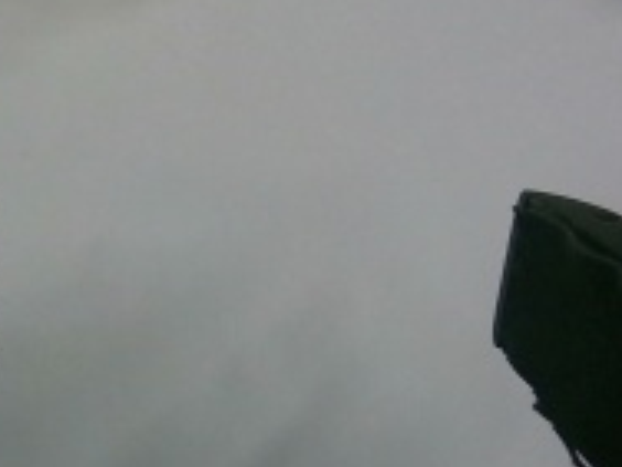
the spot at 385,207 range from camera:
23.2 cm
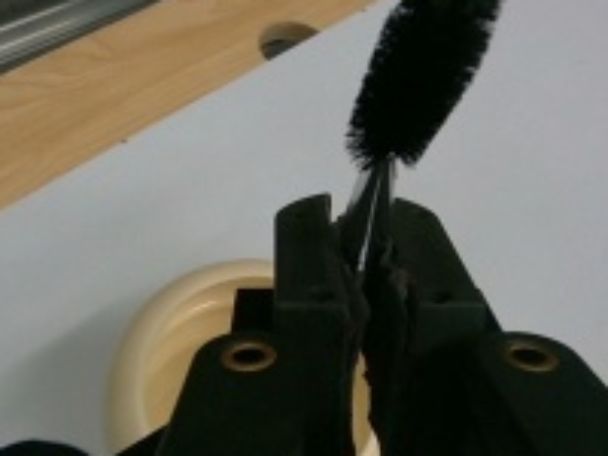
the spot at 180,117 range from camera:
38.5 cm
